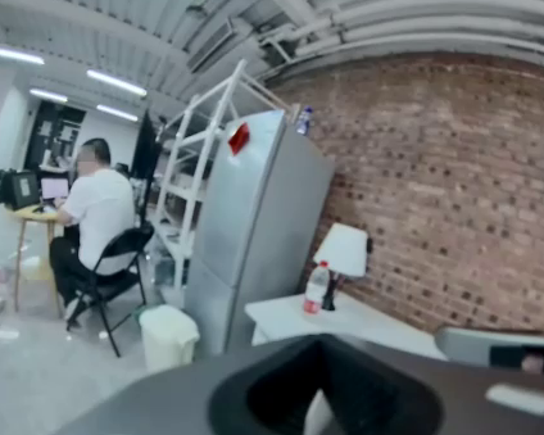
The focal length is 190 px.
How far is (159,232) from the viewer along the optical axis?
1.762 meters

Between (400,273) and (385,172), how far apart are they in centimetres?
59.4

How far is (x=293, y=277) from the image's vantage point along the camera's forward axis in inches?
46.18

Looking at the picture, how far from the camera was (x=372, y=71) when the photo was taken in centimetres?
118.1

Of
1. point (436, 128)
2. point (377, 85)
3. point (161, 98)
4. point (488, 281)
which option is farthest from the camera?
point (161, 98)

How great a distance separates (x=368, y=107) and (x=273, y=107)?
0.712 m

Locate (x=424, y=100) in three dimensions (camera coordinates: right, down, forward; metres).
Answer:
(0.887, -0.765, 0.882)

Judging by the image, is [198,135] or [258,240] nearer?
[258,240]

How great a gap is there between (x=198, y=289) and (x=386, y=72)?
1947 millimetres

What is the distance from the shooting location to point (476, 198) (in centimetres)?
62.2

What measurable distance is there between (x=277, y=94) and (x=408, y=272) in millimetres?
2084

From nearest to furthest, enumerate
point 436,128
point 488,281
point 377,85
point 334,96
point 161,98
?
1. point 488,281
2. point 436,128
3. point 377,85
4. point 334,96
5. point 161,98

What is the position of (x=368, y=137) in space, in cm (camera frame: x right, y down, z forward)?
(60.3, -53.4, 111.5)

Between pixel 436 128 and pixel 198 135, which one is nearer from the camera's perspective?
pixel 436 128

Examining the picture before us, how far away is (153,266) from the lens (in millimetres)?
1603

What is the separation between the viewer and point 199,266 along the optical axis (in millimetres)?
1122

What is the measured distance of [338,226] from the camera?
2.312 ft

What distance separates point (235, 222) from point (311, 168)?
49.8 cm

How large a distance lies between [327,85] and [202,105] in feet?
3.932

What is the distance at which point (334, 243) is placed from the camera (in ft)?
2.240

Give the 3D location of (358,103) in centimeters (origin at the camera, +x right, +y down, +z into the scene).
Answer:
(58.7, -85.1, 122.1)

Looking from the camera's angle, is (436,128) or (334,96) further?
(334,96)

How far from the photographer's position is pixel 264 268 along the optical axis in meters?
0.984
